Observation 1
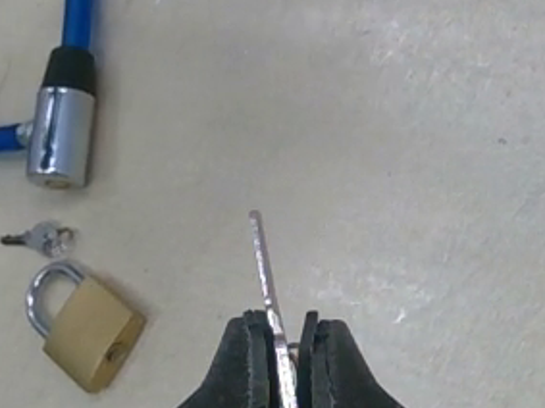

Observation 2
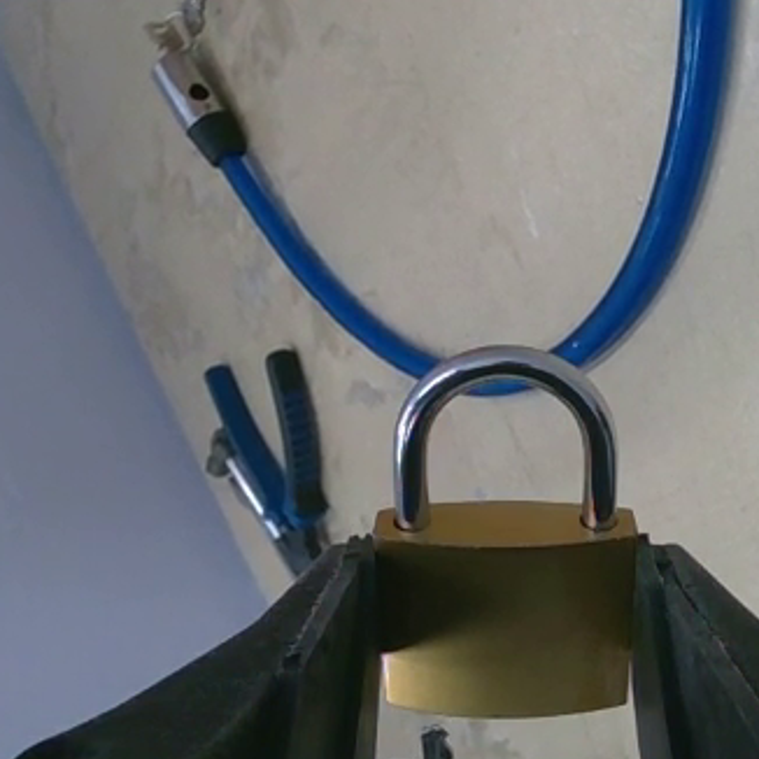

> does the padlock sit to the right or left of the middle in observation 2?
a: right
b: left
a
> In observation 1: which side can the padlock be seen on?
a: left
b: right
a
